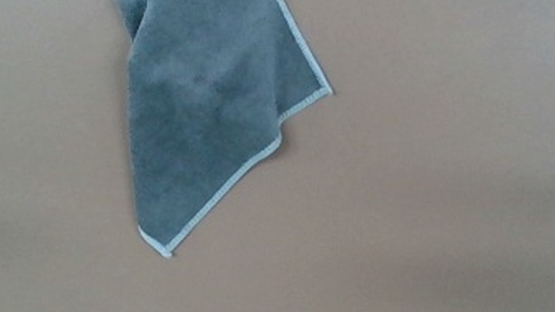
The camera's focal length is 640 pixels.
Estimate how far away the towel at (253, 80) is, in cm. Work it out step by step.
Actual size ≈ 16.7 cm
Endpoints: (129, 92), (322, 74)
Size in pixels = sqrt((322 - 129)^2 + (92 - 74)^2) = 194 px
Depth = focal length * actual size / size in pixels = 640 * 16.7 / 194 = 55.1 cm
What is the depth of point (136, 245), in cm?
58.5
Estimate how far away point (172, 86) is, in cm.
55.0
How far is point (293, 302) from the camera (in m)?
0.595
